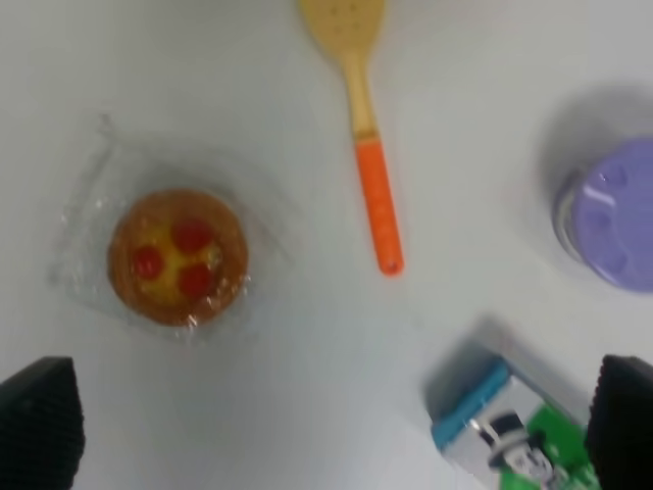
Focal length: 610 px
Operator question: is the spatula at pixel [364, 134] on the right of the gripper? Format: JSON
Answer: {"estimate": true}
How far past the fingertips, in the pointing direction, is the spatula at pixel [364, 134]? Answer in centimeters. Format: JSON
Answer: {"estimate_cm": 21.4}
